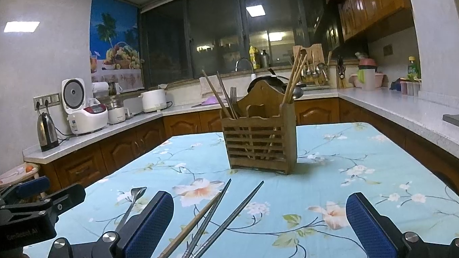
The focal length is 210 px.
estimated width of the slatted wooden utensil holder near (x=262, y=140) (millimeters): 155
distance from the spoon near (x=136, y=192) to the slatted wooden utensil holder near (x=262, y=140) (millimeters): 285
